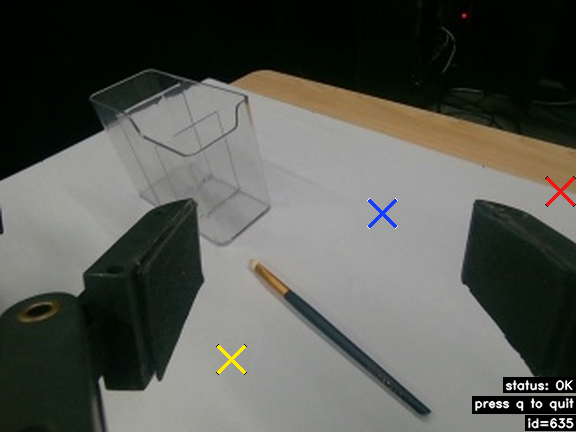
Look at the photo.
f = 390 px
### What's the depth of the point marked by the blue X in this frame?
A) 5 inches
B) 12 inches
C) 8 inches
B

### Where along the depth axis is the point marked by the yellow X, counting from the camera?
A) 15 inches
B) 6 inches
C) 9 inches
C

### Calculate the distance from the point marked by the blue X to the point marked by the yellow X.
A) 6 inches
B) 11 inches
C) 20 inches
A

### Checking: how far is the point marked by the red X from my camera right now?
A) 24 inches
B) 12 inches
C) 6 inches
B

